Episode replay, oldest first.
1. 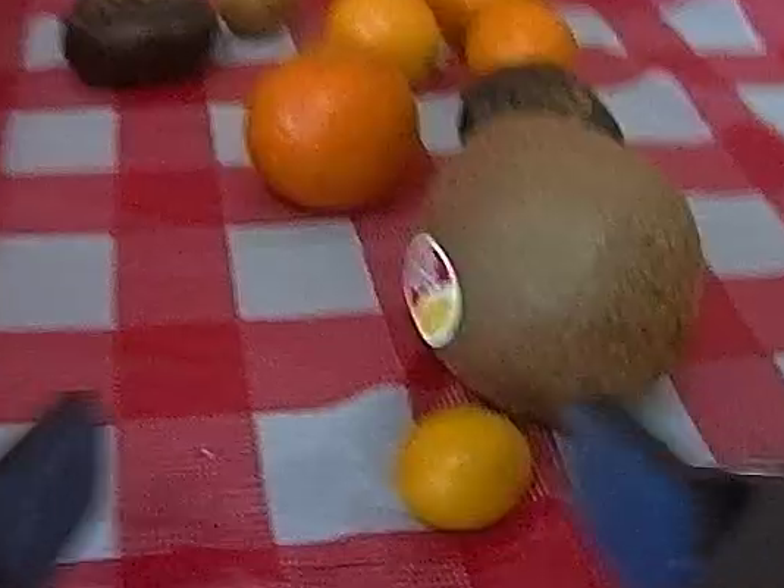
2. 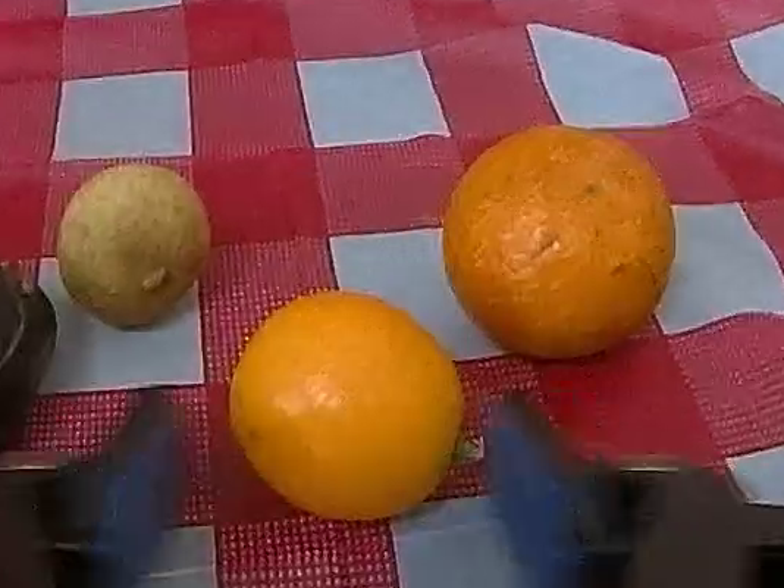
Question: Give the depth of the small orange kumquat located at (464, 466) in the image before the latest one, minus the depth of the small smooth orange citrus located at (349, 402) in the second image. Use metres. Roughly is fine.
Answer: 0.03 meters.

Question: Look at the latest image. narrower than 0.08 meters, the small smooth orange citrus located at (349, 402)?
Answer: Yes.

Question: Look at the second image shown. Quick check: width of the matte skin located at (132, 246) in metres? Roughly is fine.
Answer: Approximately 0.03 meters.

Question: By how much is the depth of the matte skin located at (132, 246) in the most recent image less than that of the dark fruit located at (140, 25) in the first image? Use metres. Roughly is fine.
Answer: 0.13 meters.

